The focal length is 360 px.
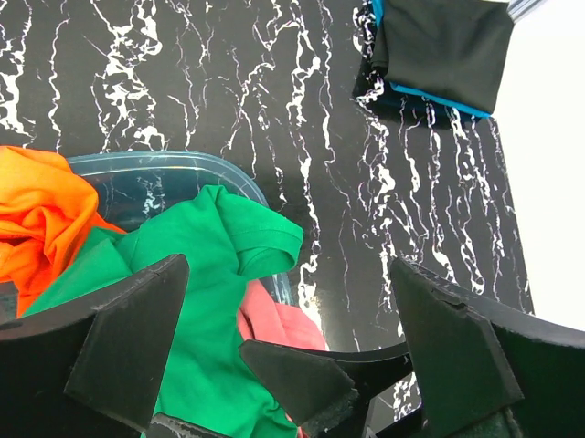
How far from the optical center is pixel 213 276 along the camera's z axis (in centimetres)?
29.1

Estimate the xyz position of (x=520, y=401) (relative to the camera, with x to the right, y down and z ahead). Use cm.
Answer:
(4.3, 3.4, 6.6)

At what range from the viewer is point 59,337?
7.1cm

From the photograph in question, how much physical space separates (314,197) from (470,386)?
14.98 inches

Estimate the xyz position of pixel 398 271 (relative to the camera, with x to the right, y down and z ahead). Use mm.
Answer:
(40, 19, 137)

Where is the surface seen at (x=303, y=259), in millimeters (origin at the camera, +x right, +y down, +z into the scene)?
(11, 45, 434)

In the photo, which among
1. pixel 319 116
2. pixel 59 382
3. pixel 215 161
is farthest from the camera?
pixel 319 116

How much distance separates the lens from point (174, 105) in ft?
1.359

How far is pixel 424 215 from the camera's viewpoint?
52.1cm

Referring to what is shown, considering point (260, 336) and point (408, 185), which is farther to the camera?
point (408, 185)

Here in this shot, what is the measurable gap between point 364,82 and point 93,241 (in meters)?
0.424

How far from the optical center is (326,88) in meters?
0.503

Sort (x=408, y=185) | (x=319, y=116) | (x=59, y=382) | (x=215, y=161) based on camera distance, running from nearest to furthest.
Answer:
(x=59, y=382), (x=215, y=161), (x=319, y=116), (x=408, y=185)

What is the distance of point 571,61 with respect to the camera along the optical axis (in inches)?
22.57

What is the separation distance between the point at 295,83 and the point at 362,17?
18.7 centimetres

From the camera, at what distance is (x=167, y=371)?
25.3cm

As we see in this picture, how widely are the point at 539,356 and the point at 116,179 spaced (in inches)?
13.81

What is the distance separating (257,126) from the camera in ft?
1.473

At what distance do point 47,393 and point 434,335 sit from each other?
0.318 feet

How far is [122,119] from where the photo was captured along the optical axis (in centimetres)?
38.9

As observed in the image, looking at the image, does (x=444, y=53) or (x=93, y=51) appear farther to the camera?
(x=444, y=53)

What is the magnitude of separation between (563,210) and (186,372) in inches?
24.44

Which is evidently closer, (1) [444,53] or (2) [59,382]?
(2) [59,382]
